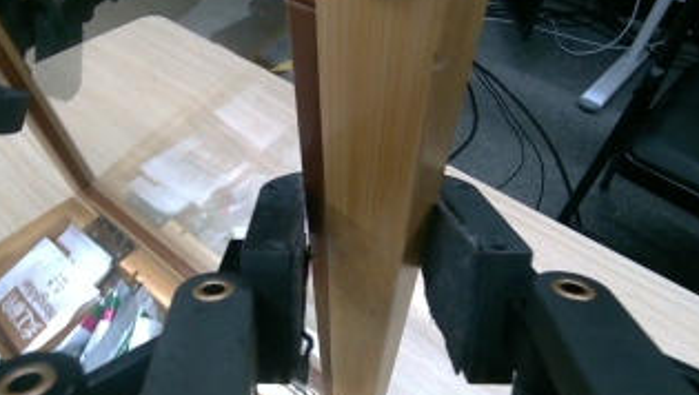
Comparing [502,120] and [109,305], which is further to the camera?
[502,120]

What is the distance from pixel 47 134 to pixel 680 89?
1.039 metres

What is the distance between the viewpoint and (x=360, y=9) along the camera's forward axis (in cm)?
6.1

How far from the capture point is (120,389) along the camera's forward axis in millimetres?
62

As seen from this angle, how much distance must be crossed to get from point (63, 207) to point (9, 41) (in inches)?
4.90

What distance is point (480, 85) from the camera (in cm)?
163.5

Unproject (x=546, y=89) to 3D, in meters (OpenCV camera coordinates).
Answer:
(0.661, -0.363, 1.644)

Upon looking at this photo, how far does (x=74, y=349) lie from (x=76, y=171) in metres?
0.105

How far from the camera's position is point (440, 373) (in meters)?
0.319

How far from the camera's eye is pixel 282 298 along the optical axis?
2.97 inches

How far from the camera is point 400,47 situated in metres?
0.062

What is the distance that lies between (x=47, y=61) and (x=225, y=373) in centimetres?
20.0

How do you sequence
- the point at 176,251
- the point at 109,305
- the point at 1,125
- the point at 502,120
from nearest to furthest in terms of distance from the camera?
the point at 1,125 → the point at 109,305 → the point at 176,251 → the point at 502,120

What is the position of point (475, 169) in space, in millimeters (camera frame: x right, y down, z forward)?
(352, -79, 1370)

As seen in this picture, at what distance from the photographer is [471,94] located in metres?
1.599

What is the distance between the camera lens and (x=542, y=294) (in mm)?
70

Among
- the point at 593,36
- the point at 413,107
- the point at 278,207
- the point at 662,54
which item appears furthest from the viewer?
the point at 593,36

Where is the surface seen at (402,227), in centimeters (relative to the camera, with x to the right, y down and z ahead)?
(0.9, 0.5, 8.5)

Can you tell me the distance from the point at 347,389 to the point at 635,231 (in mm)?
1280

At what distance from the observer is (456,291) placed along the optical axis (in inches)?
3.34

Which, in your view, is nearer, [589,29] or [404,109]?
[404,109]

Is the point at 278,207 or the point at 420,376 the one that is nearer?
the point at 278,207

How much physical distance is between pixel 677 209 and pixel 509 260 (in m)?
1.476
